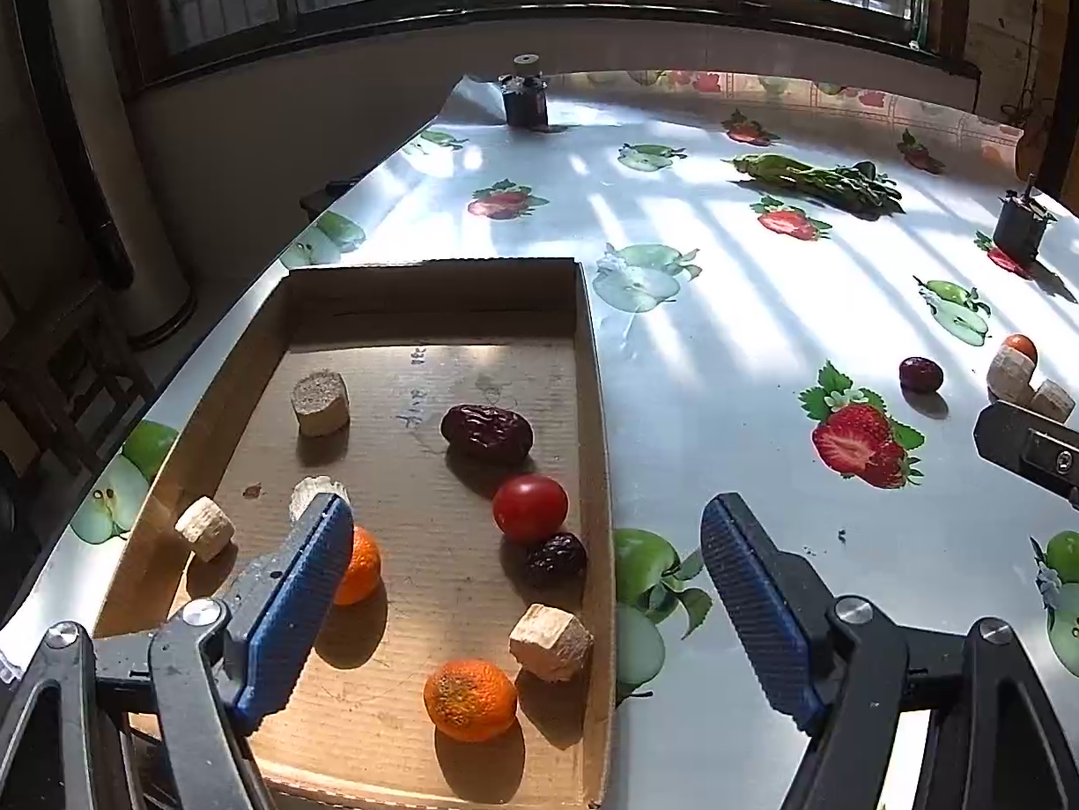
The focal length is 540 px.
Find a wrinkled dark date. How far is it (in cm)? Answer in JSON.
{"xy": [487, 432], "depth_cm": 25.1}
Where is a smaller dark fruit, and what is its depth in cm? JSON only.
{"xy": [555, 559], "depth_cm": 20.7}
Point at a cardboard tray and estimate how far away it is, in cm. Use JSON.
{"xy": [590, 376], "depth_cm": 27.0}
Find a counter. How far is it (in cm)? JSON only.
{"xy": [751, 306], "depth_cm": 35.3}
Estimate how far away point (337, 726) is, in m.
0.163
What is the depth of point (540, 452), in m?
0.268
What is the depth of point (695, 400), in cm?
29.1
